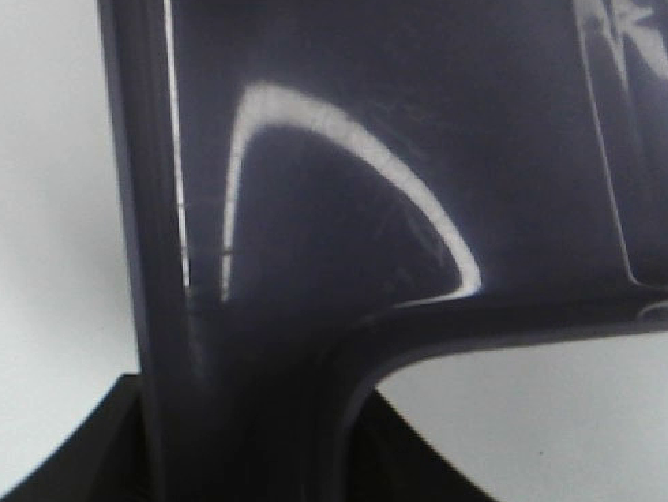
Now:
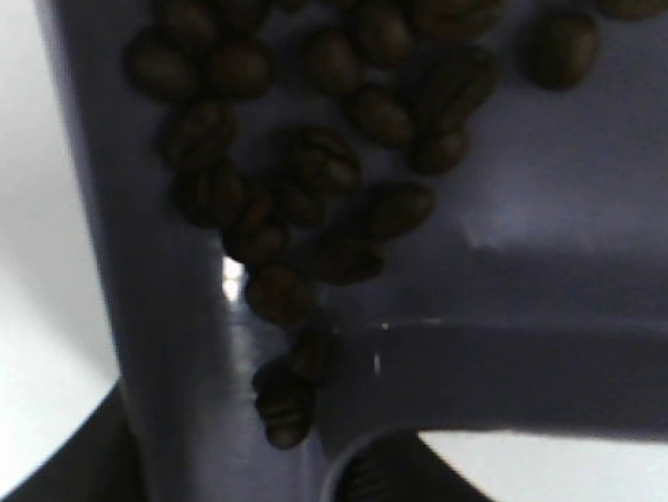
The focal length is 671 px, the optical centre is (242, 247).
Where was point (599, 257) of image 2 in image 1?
out of view
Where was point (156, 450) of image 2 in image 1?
on the gripper
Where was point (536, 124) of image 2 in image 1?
out of view
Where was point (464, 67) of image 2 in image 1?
out of view
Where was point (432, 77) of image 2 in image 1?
out of view
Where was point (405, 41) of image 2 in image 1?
out of view
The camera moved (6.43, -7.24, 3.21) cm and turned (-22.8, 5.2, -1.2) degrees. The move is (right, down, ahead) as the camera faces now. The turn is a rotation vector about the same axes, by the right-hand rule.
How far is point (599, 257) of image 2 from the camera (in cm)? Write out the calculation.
Same point in image 1: out of view, so can't triangulate
Depth: about 11.4 cm
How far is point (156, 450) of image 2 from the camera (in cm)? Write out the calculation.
Same point in image 1: it moves with the camera, so can't triangulate
Depth: about 11.9 cm
